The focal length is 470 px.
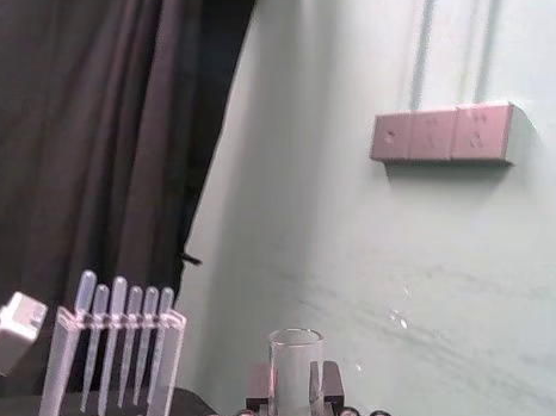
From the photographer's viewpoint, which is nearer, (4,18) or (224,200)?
(4,18)

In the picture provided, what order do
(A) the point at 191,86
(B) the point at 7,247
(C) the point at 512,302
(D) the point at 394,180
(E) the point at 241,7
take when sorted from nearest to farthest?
(C) the point at 512,302, (D) the point at 394,180, (A) the point at 191,86, (B) the point at 7,247, (E) the point at 241,7

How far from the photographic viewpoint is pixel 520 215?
0.71 meters

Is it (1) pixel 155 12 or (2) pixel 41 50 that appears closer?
(1) pixel 155 12

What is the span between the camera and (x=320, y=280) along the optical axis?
1.04 m

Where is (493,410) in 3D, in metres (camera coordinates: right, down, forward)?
(0.321, 0.303, 0.702)

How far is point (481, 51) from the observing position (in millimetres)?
802

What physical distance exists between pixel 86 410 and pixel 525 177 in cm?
75.3

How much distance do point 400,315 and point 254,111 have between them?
2.436 ft

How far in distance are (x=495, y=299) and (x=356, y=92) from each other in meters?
0.53

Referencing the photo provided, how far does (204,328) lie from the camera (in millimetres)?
1409

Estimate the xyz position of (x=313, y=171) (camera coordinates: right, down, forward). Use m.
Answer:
(0.082, -0.087, 1.111)

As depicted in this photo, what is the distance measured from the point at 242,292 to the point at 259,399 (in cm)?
113.6

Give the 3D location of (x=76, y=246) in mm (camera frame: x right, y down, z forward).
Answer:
(-456, 87, 1049)

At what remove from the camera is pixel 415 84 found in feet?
2.96

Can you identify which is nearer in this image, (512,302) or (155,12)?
(512,302)

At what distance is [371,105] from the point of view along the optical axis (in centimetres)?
99.0

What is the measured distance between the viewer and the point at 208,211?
1.49 metres

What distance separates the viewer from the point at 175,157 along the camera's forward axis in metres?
1.00

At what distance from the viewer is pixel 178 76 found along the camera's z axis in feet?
3.23

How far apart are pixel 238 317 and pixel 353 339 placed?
429 mm

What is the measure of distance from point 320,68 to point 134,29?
444 mm

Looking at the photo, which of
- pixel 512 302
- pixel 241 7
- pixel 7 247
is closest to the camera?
pixel 512 302
